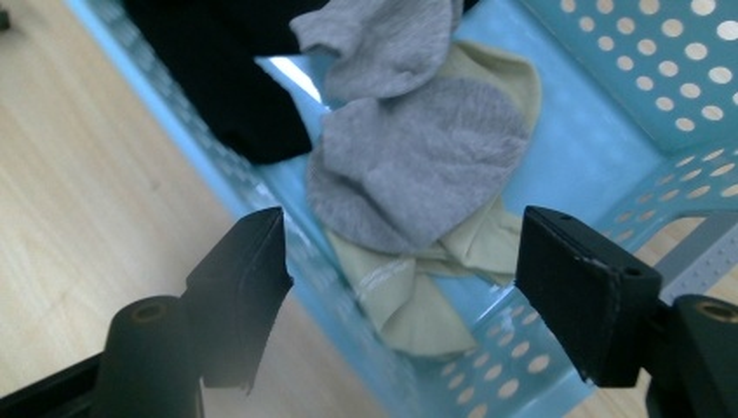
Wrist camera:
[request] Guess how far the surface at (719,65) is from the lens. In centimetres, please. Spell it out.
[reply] Seventeen centimetres
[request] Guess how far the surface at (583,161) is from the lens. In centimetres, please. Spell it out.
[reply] Twenty-two centimetres
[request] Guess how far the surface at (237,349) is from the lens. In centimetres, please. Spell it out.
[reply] Seven centimetres
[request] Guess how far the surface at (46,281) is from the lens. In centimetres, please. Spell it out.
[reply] Twenty-two centimetres
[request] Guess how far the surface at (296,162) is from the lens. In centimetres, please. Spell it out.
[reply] Twenty-two centimetres
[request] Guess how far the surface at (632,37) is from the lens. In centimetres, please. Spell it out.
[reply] Nineteen centimetres
